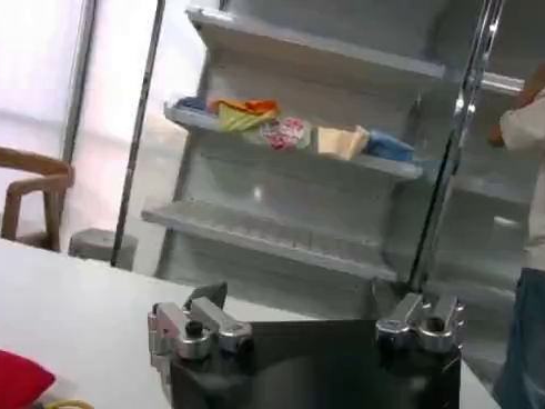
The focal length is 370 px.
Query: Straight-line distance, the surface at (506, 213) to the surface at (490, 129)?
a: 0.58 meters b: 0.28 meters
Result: b
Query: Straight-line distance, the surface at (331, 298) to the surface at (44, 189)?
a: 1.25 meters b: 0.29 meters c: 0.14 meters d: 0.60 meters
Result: a
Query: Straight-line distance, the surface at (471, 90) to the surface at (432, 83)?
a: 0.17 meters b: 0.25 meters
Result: b
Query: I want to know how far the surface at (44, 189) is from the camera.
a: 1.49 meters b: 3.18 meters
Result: a
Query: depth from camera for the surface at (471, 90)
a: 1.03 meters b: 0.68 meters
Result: a
